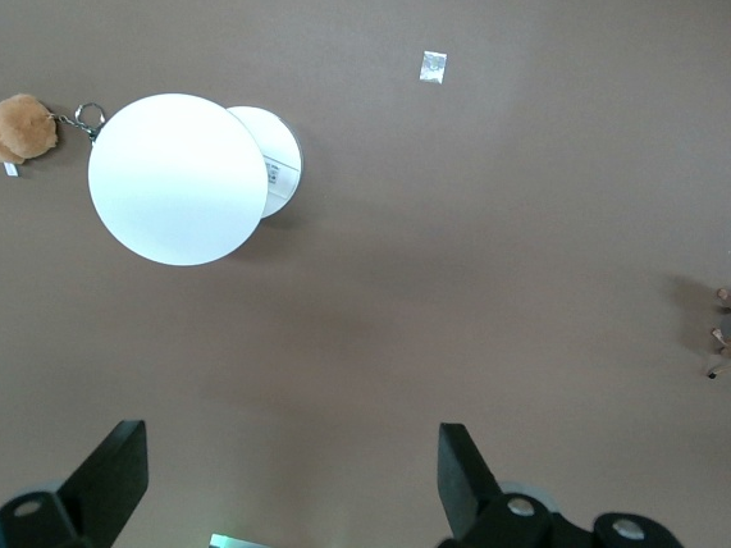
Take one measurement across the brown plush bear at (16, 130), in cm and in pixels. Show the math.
Real span ~ 5.9 cm
Edges: (4, 102), (28, 158)
Span in the image = sqrt((28 - 4)**2 + (158 - 102)**2) = 61 px
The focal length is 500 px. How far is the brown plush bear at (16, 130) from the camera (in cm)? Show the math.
Depth = focal length * real span / span in the image = 500 * 5.9 / 61 = 48.4 cm
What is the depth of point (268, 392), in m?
0.61
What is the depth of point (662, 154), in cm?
53.7
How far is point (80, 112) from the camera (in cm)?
53.3
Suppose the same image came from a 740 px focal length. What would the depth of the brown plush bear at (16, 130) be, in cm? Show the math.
Depth = focal length * real span / span in the image = 740 * 5.9 / 61 = 71.6 cm
